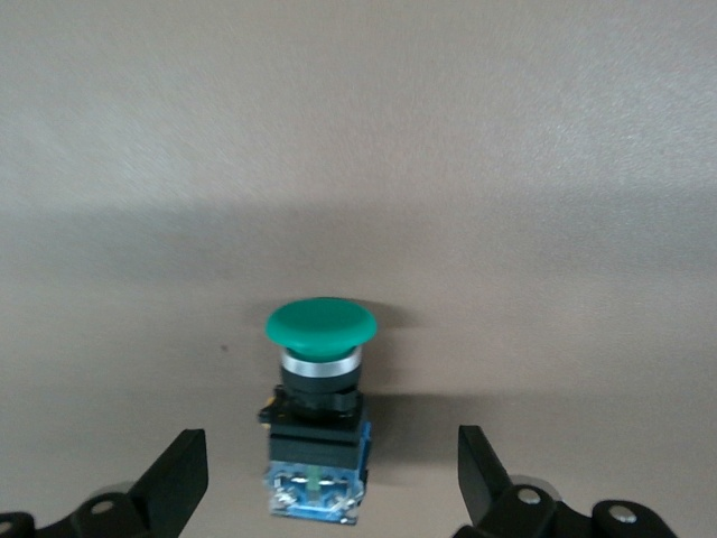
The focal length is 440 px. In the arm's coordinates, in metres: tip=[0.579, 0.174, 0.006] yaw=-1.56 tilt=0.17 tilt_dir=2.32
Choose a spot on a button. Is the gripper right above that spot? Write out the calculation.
Button: at (319, 417)
Spot straight below the gripper: (334, 438)
Error right in the image ≈ -0.003 m
Error up in the image ≈ 0.014 m
Image right, in the arm's axes = (cos(yaw), sin(yaw)) = (cos(-1.56), sin(-1.56)) = (0.011, -1.000)
Image up, in the arm's axes = (-sin(yaw), cos(yaw)) = (1.000, 0.011)
Move = error right · image right + error up · image up = -0.003 · (0.011, -1.000) + 0.014 · (1.000, 0.011) = (0.014, 0.003) m
New position = tip + move = (0.579, 0.174) + (0.014, 0.003) = (0.593, 0.177) m
Distance to move = √(0.014² + 0.003²) = 0.014 m
Lined up (within 0.02 m)? 0.014 < 0.02, so yes
